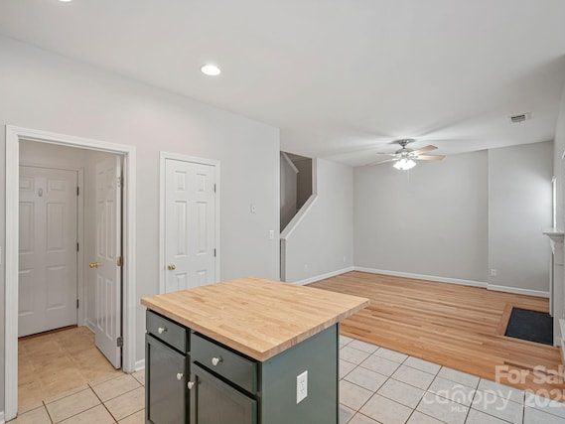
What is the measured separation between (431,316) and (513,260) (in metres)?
2.44

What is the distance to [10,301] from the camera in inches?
83.6

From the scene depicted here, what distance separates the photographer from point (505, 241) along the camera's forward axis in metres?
5.59

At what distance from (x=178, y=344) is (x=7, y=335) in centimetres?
144

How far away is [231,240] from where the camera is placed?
3.66 m

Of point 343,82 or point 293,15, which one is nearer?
point 293,15

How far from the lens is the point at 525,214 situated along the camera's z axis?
540 cm

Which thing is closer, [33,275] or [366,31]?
[366,31]

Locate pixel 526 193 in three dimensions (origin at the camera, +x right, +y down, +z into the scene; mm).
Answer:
(4286, -332, 5381)

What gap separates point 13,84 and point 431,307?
5.51m

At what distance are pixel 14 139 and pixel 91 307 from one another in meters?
2.35

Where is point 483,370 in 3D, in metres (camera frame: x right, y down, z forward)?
(1.84, 1.46, 2.81)

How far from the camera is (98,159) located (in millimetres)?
3307

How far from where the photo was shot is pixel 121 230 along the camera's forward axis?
282 centimetres

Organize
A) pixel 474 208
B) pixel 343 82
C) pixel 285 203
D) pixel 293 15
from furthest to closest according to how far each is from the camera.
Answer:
1. pixel 285 203
2. pixel 474 208
3. pixel 343 82
4. pixel 293 15

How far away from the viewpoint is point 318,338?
1.57m

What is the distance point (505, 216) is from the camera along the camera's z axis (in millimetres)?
5566

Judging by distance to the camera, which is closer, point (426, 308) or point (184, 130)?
point (184, 130)

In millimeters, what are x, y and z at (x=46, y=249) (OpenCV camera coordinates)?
(-2854, 455, 3649)

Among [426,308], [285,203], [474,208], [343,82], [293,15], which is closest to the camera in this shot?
[293,15]

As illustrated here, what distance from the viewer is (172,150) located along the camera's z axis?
10.0ft

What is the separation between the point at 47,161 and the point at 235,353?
3682 millimetres

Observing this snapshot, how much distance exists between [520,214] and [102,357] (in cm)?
663
